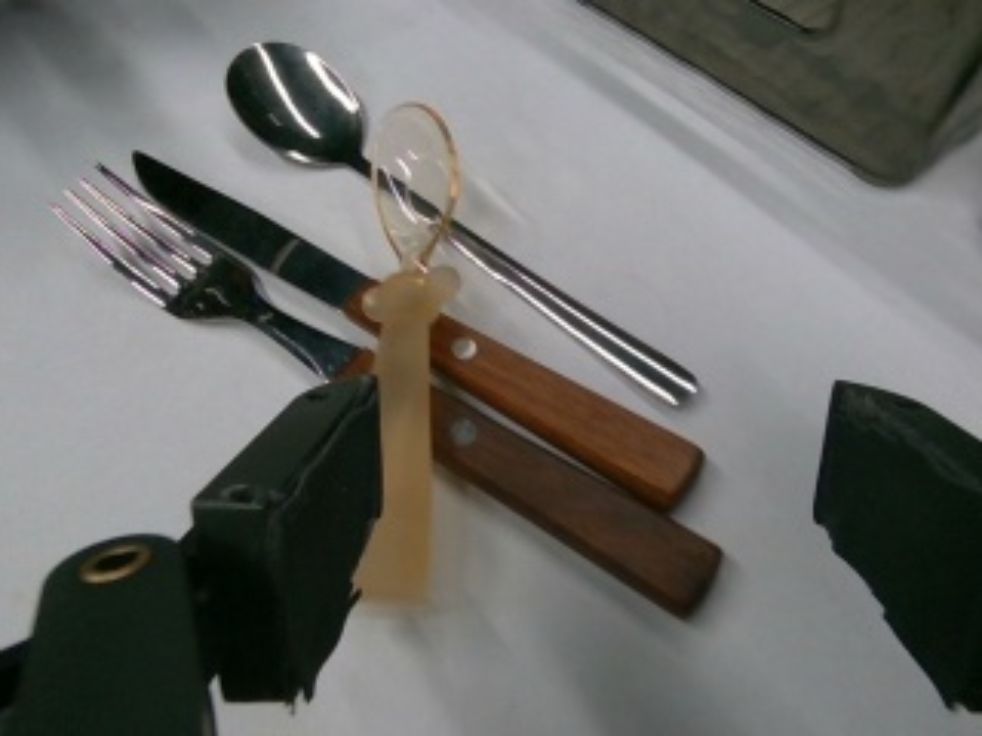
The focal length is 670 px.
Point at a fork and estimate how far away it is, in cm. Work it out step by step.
Position in the image: (173, 268)
Edge pixels: (179, 315), (222, 252)
Size in pixels = sqrt((222 - 179)^2 + (315 - 252)^2) = 76 px
Physical size: about 2.2 cm
Depth = focal length * physical size / size in pixels = 670 * 2.2 / 76 = 19.4 cm
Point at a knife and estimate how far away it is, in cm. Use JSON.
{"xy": [645, 458], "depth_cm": 14.3}
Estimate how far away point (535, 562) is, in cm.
14.4
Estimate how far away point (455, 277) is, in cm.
16.4
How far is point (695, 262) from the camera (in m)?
0.182
